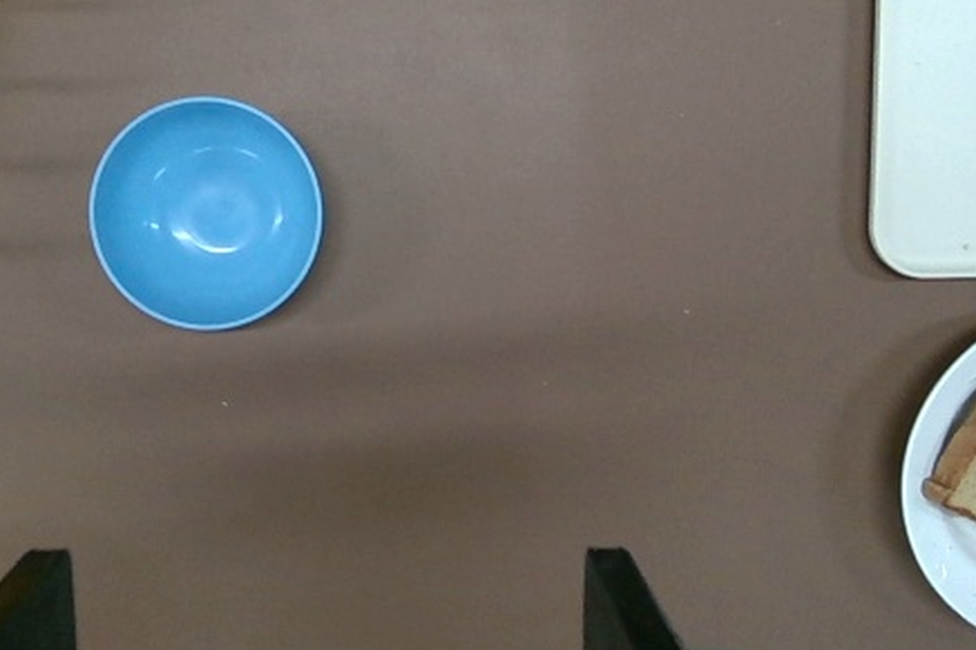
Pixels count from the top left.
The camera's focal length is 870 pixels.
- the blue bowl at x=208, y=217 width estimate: 13cm
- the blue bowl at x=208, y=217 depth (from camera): 54cm
